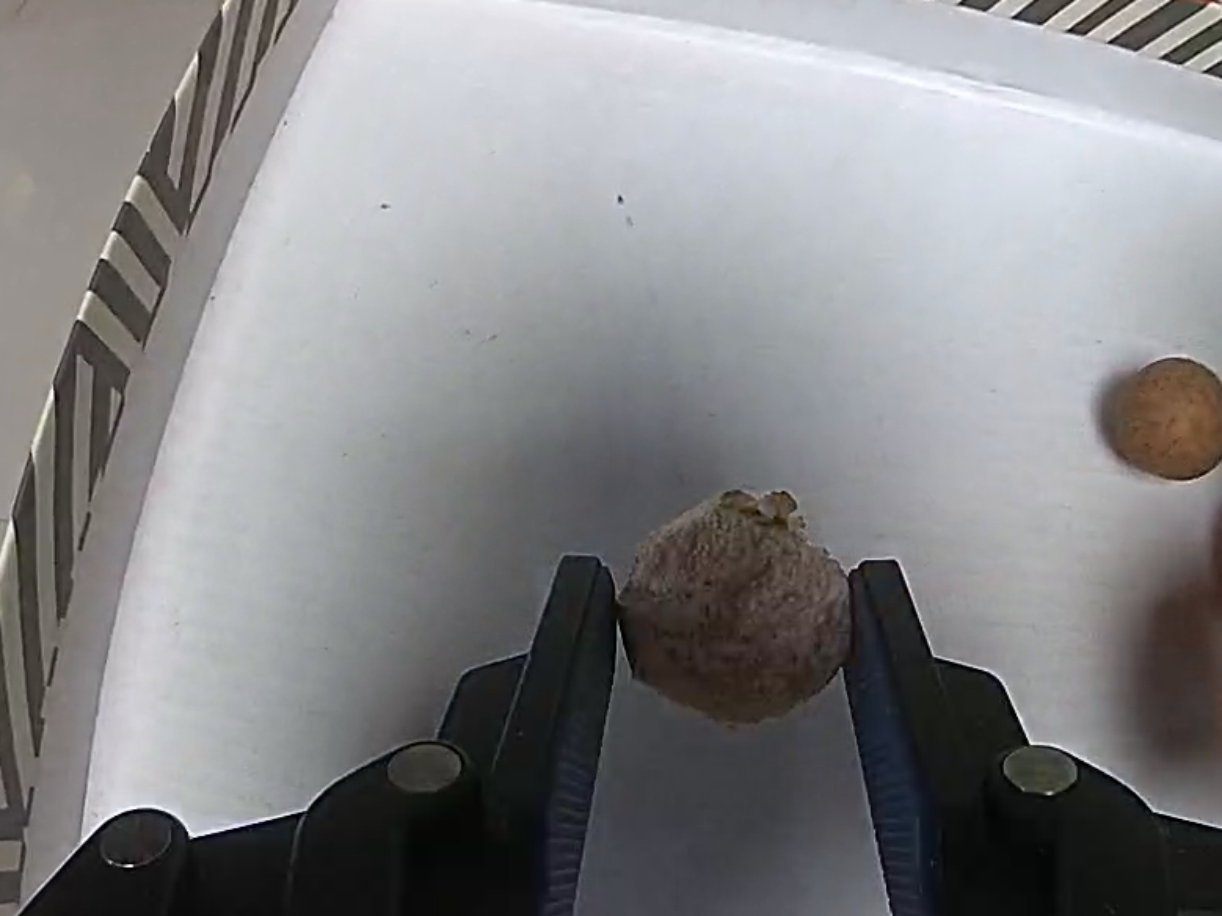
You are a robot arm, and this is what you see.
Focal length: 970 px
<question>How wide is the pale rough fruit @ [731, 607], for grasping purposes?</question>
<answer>2.7 centimetres.</answer>
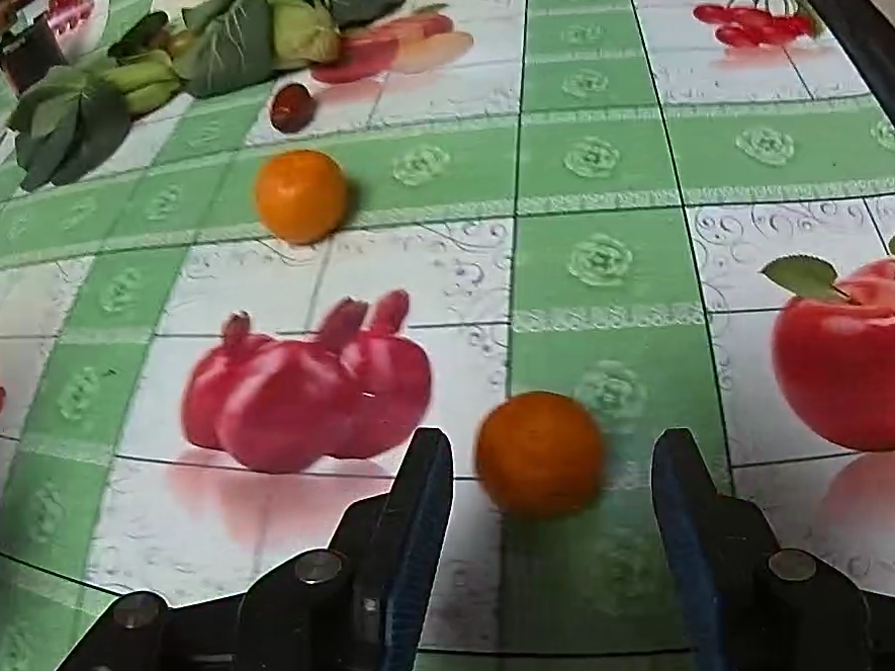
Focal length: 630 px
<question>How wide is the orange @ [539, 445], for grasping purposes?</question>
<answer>3.0 centimetres.</answer>
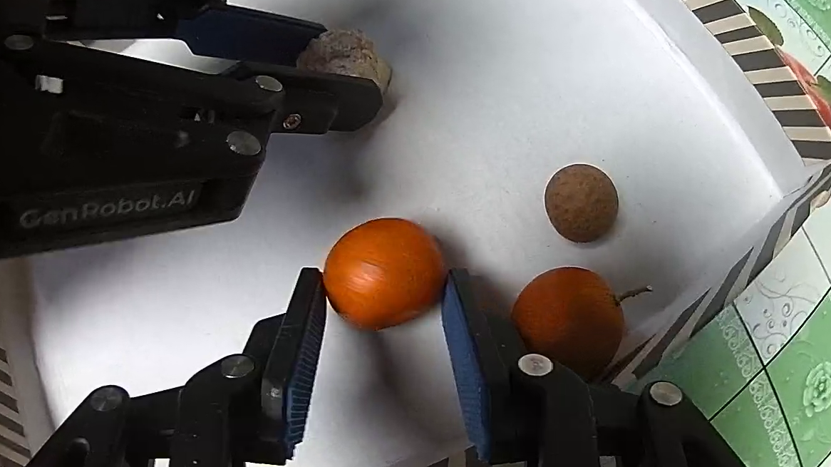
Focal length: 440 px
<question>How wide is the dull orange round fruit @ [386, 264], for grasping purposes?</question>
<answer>3.1 centimetres.</answer>
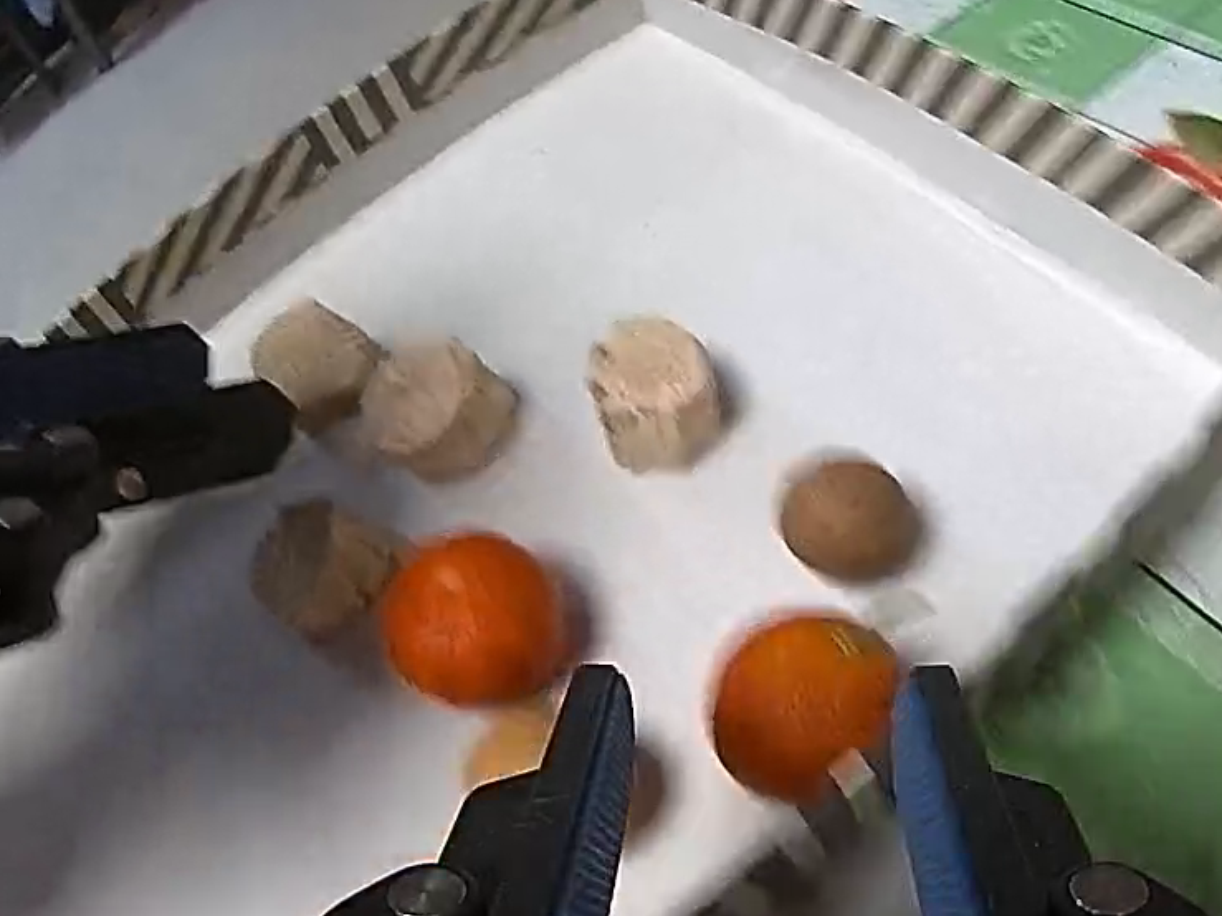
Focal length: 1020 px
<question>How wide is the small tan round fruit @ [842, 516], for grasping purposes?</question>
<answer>2.4 centimetres.</answer>
